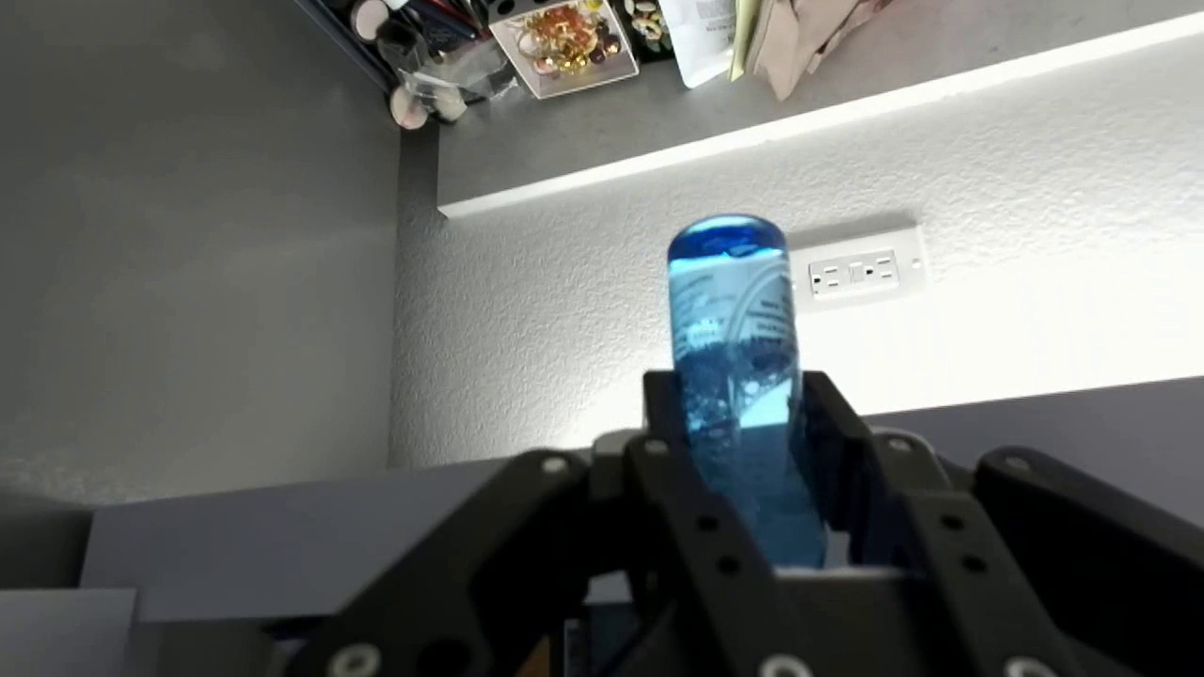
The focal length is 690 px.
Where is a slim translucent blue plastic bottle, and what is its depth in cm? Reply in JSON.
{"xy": [734, 310], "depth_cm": 15.3}
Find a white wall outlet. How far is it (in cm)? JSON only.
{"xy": [854, 276], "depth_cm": 56.5}
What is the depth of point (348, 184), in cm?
64.1
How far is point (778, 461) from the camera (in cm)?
14.5
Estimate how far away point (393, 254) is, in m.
0.70
